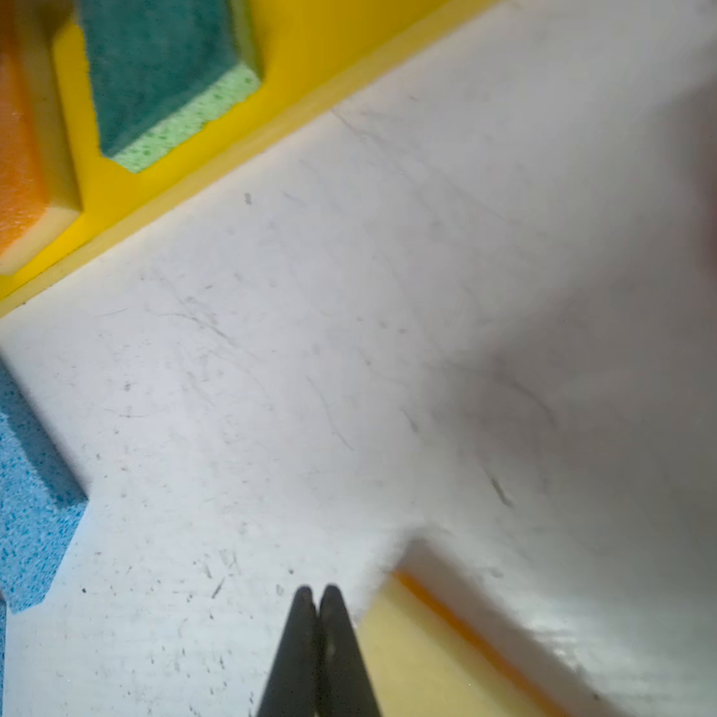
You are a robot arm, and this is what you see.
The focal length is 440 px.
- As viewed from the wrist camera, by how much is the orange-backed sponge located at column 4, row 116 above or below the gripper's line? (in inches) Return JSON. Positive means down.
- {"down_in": -3.6}
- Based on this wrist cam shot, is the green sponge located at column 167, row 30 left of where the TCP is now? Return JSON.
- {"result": true}
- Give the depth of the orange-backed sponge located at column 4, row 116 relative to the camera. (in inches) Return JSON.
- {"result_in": 7.9}
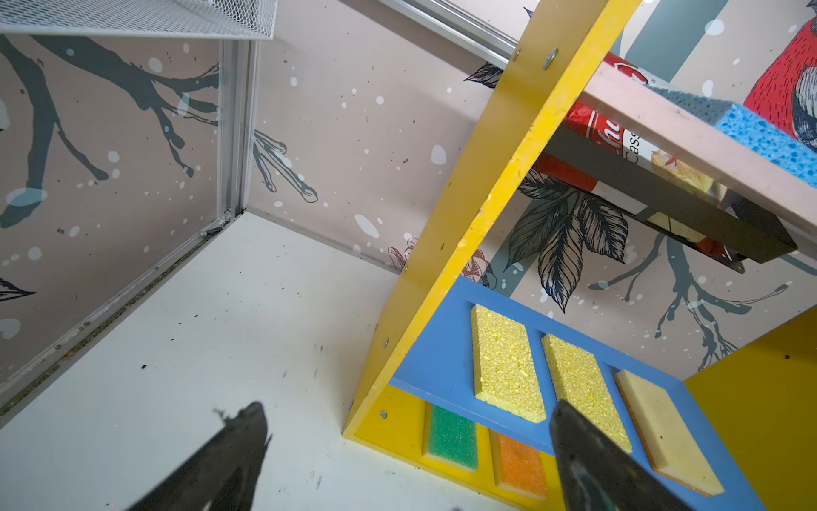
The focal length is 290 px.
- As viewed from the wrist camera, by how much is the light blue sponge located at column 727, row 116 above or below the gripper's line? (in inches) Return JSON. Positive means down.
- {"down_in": -3.1}
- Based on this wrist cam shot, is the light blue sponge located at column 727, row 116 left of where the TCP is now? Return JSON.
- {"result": false}
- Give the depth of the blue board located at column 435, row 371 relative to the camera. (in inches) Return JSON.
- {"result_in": 11.9}
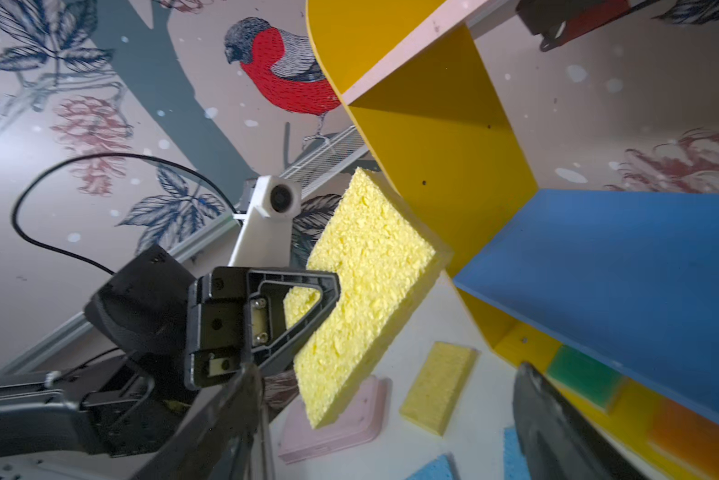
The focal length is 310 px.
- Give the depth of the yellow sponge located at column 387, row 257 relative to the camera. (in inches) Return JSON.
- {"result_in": 6.2}
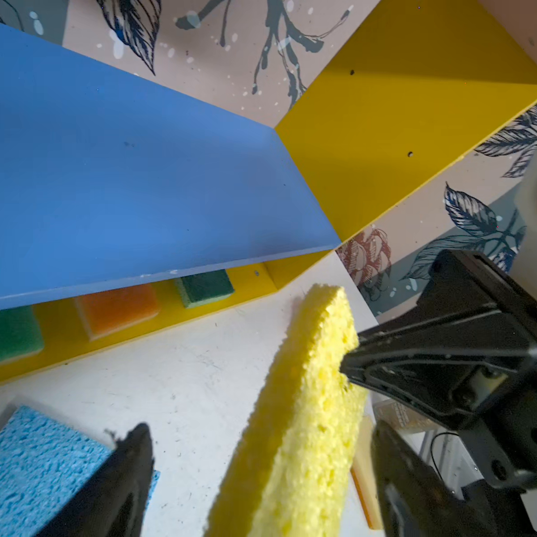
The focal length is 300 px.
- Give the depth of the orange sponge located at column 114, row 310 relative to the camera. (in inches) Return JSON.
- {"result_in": 11.1}
